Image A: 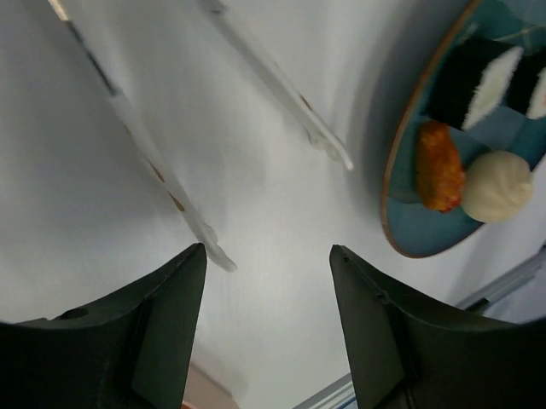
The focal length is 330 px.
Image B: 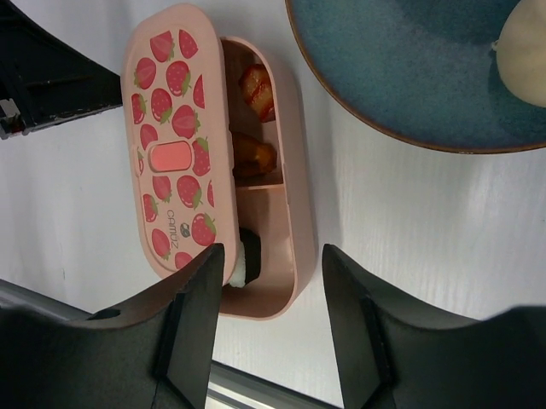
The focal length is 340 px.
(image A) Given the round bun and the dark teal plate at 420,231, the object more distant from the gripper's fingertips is the round bun.
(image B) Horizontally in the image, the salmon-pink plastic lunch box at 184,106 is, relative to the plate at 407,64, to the left.
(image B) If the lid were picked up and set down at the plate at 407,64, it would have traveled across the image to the right.
